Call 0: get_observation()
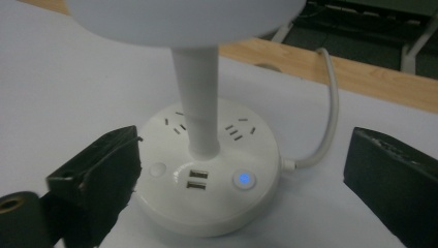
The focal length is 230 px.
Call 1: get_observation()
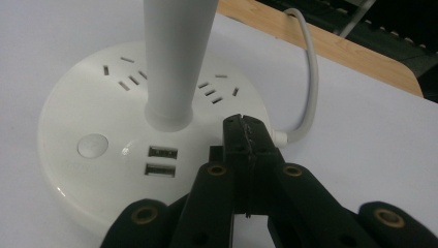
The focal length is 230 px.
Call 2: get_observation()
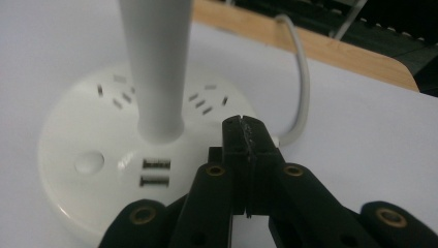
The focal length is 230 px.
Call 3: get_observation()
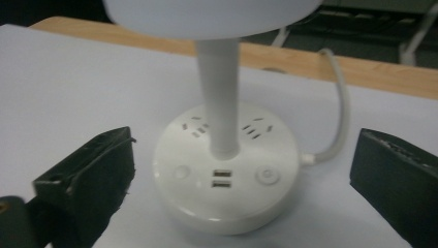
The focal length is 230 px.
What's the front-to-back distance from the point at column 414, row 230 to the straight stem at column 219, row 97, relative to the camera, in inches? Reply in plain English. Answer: With the point at column 414, row 230 set to zero depth, the straight stem at column 219, row 97 sits at 2.6 inches.
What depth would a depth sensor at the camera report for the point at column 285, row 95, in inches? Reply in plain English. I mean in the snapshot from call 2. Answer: The range from the camera to the point at column 285, row 95 is 7.9 inches.
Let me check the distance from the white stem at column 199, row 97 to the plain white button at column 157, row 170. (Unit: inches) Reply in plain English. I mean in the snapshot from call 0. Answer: Measured point to point, the white stem at column 199, row 97 and the plain white button at column 157, row 170 are 2.8 inches apart.
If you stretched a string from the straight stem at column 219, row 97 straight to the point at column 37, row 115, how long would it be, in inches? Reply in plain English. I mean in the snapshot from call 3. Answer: The Euclidean distance from the straight stem at column 219, row 97 to the point at column 37, row 115 measures 9.9 inches.
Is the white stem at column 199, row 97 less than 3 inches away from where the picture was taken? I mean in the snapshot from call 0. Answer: no
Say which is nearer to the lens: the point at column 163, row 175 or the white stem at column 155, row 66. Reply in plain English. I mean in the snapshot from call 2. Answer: Of the point at column 163, row 175 and the white stem at column 155, row 66, the shallower in depth is the white stem at column 155, row 66.
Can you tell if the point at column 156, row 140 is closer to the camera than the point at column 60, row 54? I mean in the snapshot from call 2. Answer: yes
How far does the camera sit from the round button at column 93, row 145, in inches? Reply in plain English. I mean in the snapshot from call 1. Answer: The round button at column 93, row 145 appears at a camera distance of 3.9 inches.
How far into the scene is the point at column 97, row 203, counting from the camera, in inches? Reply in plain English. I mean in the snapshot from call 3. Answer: The picture puts the point at column 97, row 203 at a depth of 2.6 inches.
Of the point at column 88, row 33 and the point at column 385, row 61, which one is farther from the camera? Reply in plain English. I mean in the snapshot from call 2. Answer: Of the point at column 385, row 61 and the point at column 88, row 33, the one with the larger depth is the point at column 385, row 61.
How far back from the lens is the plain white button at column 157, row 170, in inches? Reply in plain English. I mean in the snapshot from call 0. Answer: The picture puts the plain white button at column 157, row 170 at a depth of 6.5 inches.
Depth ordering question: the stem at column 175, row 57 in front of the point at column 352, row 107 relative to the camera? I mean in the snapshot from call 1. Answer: yes
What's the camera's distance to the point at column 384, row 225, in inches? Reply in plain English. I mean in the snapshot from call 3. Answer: The camera sees the point at column 384, row 225 at a depth of 6.4 inches.
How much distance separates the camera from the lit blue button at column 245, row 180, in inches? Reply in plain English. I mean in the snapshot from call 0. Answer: From where the picture was taken, the lit blue button at column 245, row 180 is about 6.2 inches away.
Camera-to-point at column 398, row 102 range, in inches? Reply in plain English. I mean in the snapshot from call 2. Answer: The range from the camera to the point at column 398, row 102 is 9.0 inches.
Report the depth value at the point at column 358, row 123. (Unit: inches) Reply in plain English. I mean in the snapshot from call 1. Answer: The point at column 358, row 123 appears at a camera distance of 7.7 inches.
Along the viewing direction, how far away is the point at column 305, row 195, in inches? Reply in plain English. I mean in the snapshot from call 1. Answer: In camera coordinates, the point at column 305, row 195 has a depth of 2.4 inches.
